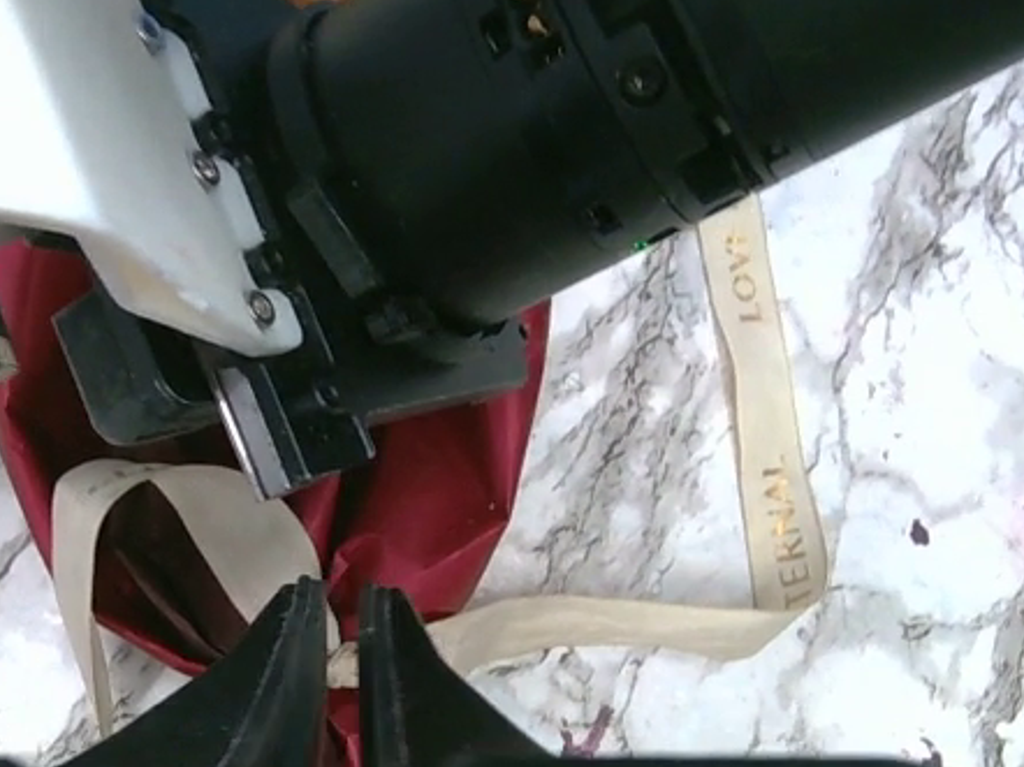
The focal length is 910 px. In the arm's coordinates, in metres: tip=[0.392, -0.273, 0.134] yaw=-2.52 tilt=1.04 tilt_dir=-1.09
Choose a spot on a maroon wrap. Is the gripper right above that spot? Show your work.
Maroon wrap: at (411, 522)
Going straight down, the gripper lands at: (265, 619)
Error right in the picture ≈ 0.031 m
Error up in the picture ≈ 0.022 m
Picture right, in the arm's axes = (cos(yaw), sin(yaw)) = (cos(-2.52), sin(-2.52)) = (-0.813, -0.582)
Picture up, in the arm's axes = (-sin(yaw), cos(yaw)) = (0.582, -0.813)
Move = error right * picture right + error up * picture up = 0.031 * (-0.813, -0.582) + 0.022 * (0.582, -0.813) = (-0.012, -0.036) m
Target = tip + move = (0.392, -0.273) + (-0.012, -0.036) = (0.380, -0.309) m
Distance to move = sqrt((-0.012)^2 + (-0.036)^2) = 0.038 m
Lined up (within 0.02 m)? 0.038 >= 0.02, so no
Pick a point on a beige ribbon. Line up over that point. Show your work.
Beige ribbon: at (251, 541)
Going straight down, the gripper lands at: (265, 619)
Error right in the picture ≈ -0.009 m
Error up in the picture ≈ 0.017 m
Picture right, in the arm's axes = (cos(yaw), sin(yaw)) = (cos(-2.52), sin(-2.52)) = (-0.813, -0.582)
Picture up, in the arm's axes = (-sin(yaw), cos(yaw)) = (0.582, -0.813)
Move = error right * picture right + error up * picture up = -0.009 * (-0.813, -0.582) + 0.017 * (0.582, -0.813) = (0.017, -0.009) m
Target = tip + move = (0.392, -0.273) + (0.017, -0.009) = (0.409, -0.282) m
Distance to move = sqrt(0.017^2 + (-0.009)^2) = 0.019 m
Lined up before the move (within 0.02 m)? 0.019 < 0.02, so yes
